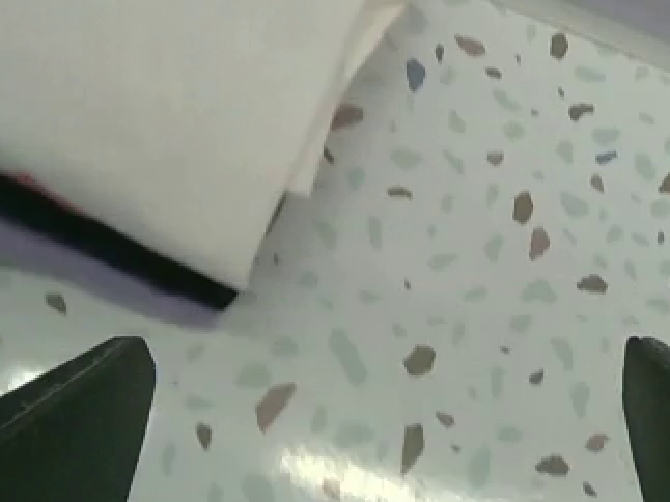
| farther target (point (407, 247), point (175, 108)) | Point (407, 247) |
| estimated 3D distance, point (175, 108) to point (94, 90) | 3.3 cm |
| measured depth of point (94, 90) | 34.3 cm |
| point (254, 227) or point (177, 388) farther away | Point (177, 388) |
